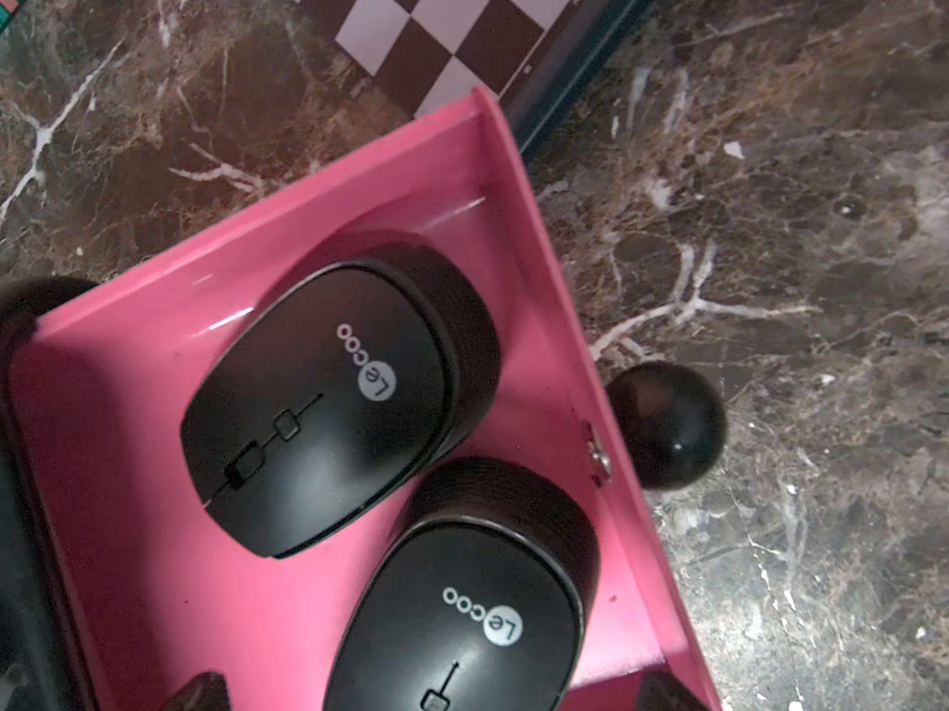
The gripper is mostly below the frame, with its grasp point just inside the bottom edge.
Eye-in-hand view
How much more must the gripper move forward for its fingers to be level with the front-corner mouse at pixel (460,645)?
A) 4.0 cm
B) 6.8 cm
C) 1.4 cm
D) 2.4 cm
D)
